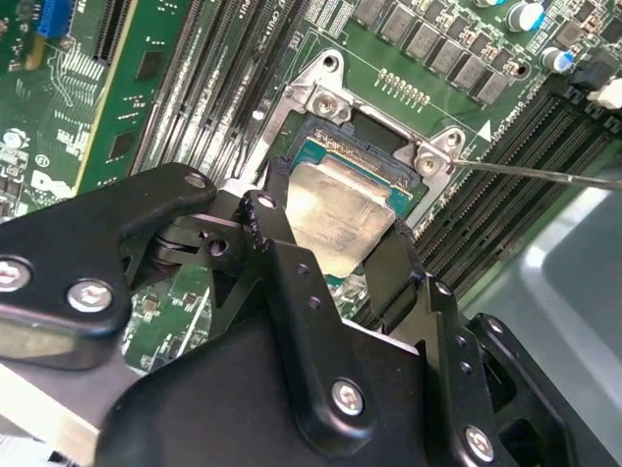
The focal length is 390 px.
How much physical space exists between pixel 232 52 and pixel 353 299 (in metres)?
0.121

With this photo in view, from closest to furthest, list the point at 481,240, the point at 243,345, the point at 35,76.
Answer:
the point at 243,345 < the point at 35,76 < the point at 481,240

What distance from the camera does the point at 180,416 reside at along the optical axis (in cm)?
5.4

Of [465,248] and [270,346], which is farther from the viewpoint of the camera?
[465,248]

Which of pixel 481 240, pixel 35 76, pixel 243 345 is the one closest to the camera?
pixel 243 345

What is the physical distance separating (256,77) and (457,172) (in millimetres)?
87

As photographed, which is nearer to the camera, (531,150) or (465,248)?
(531,150)

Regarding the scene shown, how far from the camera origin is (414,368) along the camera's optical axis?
0.087 metres

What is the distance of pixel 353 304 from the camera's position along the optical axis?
194mm

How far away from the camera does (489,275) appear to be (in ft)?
0.610

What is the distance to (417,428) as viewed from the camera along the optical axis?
0.237 ft

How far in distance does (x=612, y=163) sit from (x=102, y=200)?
18.5 cm

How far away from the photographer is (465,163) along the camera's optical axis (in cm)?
15.1

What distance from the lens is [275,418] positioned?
2.38 inches

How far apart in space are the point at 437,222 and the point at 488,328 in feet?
0.215

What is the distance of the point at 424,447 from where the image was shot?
0.227 feet

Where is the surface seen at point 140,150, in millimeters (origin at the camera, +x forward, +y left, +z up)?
(148, 66, 32)

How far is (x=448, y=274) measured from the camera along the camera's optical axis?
184mm

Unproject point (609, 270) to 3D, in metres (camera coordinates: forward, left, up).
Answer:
(0.144, -0.111, -0.014)

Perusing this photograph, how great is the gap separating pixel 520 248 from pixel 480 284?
0.025m

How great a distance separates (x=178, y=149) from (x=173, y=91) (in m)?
0.022

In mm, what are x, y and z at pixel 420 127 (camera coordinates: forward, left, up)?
(149, -42, 41)

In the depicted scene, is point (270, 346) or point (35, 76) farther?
point (35, 76)
